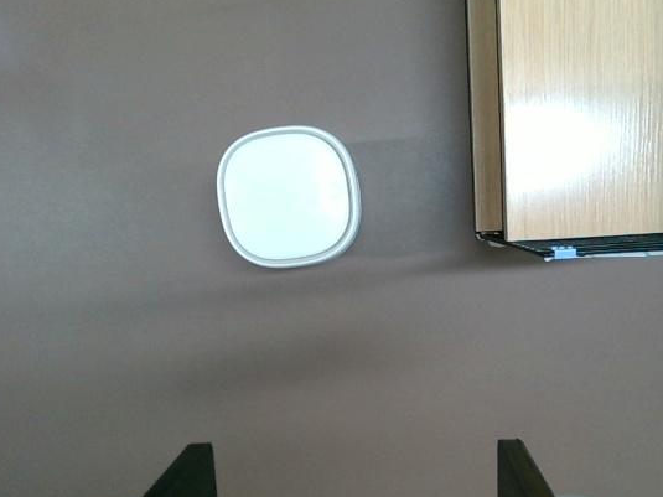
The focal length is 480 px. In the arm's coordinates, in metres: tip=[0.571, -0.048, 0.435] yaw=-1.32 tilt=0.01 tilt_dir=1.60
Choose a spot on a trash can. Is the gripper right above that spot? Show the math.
Trash can: pixel (289, 197)
Spot straight below the gripper: (386, 270)
Error right in the image ≈ -0.086 m
Error up in the image ≈ 0.087 m
Image right, in the arm's axes = (cos(yaw), sin(yaw)) = (cos(-1.32), sin(-1.32)) = (0.248, -0.969)
Image up, in the arm's axes = (-sin(yaw), cos(yaw)) = (0.969, 0.248)
Move = error right * image right + error up * image up = -0.086 * (0.248, -0.969) + 0.087 * (0.969, 0.248) = (0.063, 0.105) m
New position = tip + move = (0.571, -0.048) + (0.063, 0.105) = (0.634, 0.057) m
Distance to move = sqrt(0.063^2 + 0.105^2) = 0.122 m
Lined up (within 0.02 m)? 0.122 >= 0.02, so no
